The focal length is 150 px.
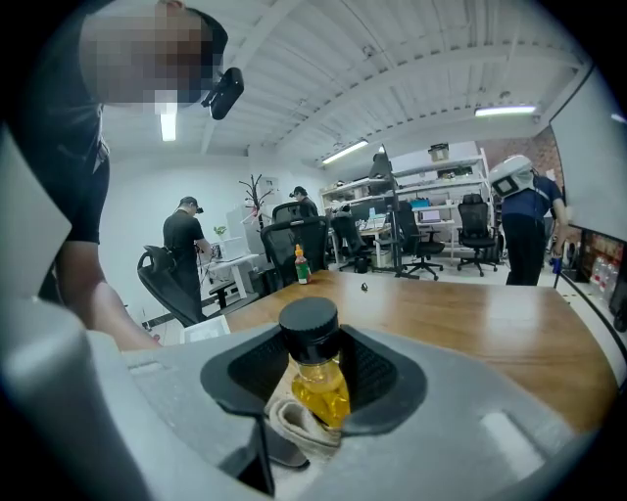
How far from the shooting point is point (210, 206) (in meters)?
2.255

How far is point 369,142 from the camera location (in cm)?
294.8

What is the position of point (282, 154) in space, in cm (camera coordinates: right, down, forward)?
(-78.3, -235.6, 316.9)

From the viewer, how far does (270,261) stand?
1.899m

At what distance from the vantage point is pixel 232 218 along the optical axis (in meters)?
2.275

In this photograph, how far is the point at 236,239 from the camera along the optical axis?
1.715 metres

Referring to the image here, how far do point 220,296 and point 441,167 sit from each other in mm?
4137

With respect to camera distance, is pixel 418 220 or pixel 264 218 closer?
pixel 264 218

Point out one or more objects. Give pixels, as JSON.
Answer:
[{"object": "cap", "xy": [310, 331]}]

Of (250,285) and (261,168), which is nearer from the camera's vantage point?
(250,285)

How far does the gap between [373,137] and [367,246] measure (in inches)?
103.01

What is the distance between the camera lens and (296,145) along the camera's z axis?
3.037 meters

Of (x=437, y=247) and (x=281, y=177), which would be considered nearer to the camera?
(x=437, y=247)

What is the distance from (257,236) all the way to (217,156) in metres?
1.919

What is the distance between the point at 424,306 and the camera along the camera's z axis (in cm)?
32.8

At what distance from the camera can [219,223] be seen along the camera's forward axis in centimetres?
237.2

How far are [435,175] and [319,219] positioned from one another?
3563 millimetres

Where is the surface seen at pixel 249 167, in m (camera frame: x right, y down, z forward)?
(-1.384, -1.762, 2.732)
